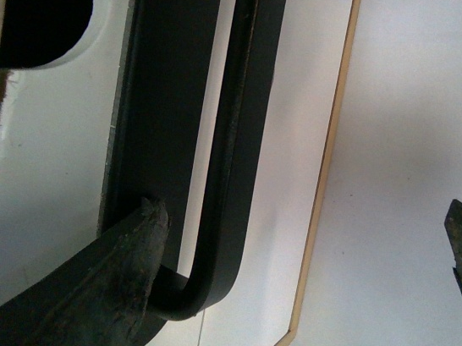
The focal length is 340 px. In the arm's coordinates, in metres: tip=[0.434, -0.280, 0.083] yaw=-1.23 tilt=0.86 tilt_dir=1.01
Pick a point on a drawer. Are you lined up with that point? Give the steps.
Drawer: pixel (51, 152)
Spot straight below the gripper: (409, 199)
Offset right in the image ≈ -0.039 m
Offset up in the image ≈ 0.014 m
Image right, in the arm's axes = (cos(yaw), sin(yaw)) = (cos(-1.23), sin(-1.23)) = (0.334, -0.942)
Image up, in the arm's axes = (-sin(yaw), cos(yaw)) = (0.942, 0.334)
Move = offset right × image right + offset up × image up = -0.039 × (0.334, -0.942) + 0.014 × (0.942, 0.334) = (0.000, 0.041) m
New position = tip + move = (0.434, -0.280) + (0.000, 0.041) = (0.434, -0.239) m
Length of the move = √(0.000² + 0.041²) = 0.041 m
Lined up (within 0.02 m)? 0.041 ≥ 0.02, so no
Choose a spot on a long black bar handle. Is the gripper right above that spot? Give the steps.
Long black bar handle: pixel (229, 134)
Spot straight below the gripper: (409, 199)
Offset right in the image ≈ -0.004 m
Offset up in the image ≈ 0.018 m
Image right, in the arm's axes = (cos(yaw), sin(yaw)) = (cos(-1.23), sin(-1.23)) = (0.334, -0.942)
Image up, in the arm's axes = (-sin(yaw), cos(yaw)) = (0.942, 0.334)
Move = offset right × image right + offset up × image up = -0.004 × (0.334, -0.942) + 0.018 × (0.942, 0.334) = (0.016, 0.010) m
New position = tip + move = (0.434, -0.280) + (0.016, 0.010) = (0.450, -0.270) m
Length of the move = √(0.016² + 0.010²) = 0.019 m
Lined up (within 0.02 m)? 0.019 < 0.02, so yes
